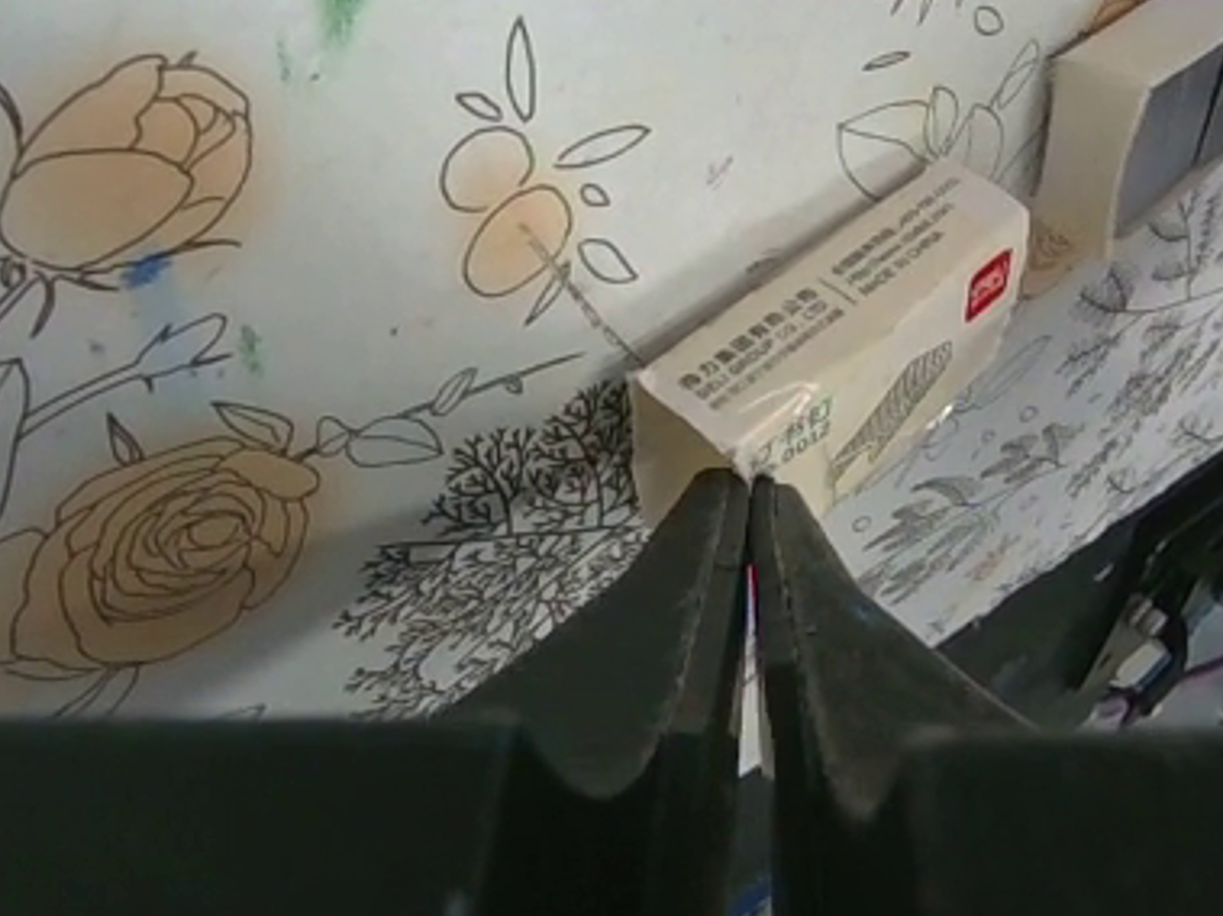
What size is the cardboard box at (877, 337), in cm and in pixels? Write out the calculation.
Actual span ≈ 6.1 cm
Opposite edges: (639, 506), (1032, 229)
Apparent span = √((1032 − 639)² + (506 − 229)²) = 481 px
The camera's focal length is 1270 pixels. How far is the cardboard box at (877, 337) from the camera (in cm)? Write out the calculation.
Distance = focal length × actual span / apparent span = 1270 × 6.1 / 481 = 16.1 cm
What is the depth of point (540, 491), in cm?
14.9
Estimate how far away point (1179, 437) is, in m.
0.336
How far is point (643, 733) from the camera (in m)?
0.074
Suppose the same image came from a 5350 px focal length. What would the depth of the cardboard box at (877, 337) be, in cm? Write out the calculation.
Distance = focal length × actual span / apparent span = 5350 × 6.1 / 481 = 67.8 cm
